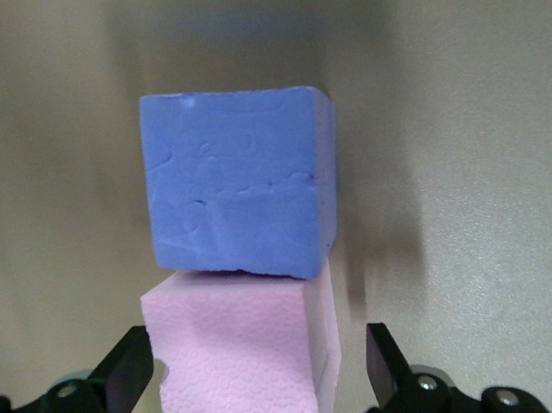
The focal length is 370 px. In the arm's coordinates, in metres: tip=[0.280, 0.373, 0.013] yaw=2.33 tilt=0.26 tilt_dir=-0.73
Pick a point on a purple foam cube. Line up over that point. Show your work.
Purple foam cube: pixel (235, 190)
Where the gripper would land: (259, 328)
Error right in the image ~ 0.005 m (measured parallel to the ground, though from here the point appears left of the landing spot)
Error up in the image ~ 0.068 m
Image right, in the arm's axes = (cos(yaw), sin(yaw)) = (cos(2.33), sin(2.33)) = (-0.688, 0.725)
Image up, in the arm's axes = (-sin(yaw), cos(yaw)) = (-0.725, -0.688)
Move = error right * image right + error up * image up = 0.005 * (-0.688, 0.725) + 0.068 * (-0.725, -0.688) = (-0.053, -0.043) m
Goal = tip + move = (0.280, 0.373) + (-0.053, -0.043) = (0.227, 0.330) m
Length of the move = sqrt((-0.053)**2 + (-0.043)**2) = 0.068 m
Already lined up (within 0.02 m)? 0.068 >= 0.02, so no
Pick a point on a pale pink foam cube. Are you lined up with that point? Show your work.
Pale pink foam cube: pixel (239, 351)
Where the gripper would land: (259, 328)
Error right in the image ~ 0.005 m (measured parallel to the ground, though from here the point appears left of the landing spot)
Error up in the image ~ 0.013 m (measured parallel to the ground, though from here the point appears below the landing spot)
Image right, in the arm's axes = (cos(yaw), sin(yaw)) = (cos(2.33), sin(2.33)) = (-0.688, 0.725)
Image up, in the arm's axes = (-sin(yaw), cos(yaw)) = (-0.725, -0.688)
Move = error right * image right + error up * image up = 0.005 * (-0.688, 0.725) + 0.013 * (-0.725, -0.688) = (-0.013, -0.005) m
Goal = tip + move = (0.280, 0.373) + (-0.013, -0.005) = (0.267, 0.368) m
Length of the move = sqrt((-0.013)**2 + (-0.005)**2) = 0.014 m
Lined up (within 0.02 m)? 0.014 < 0.02, so yes
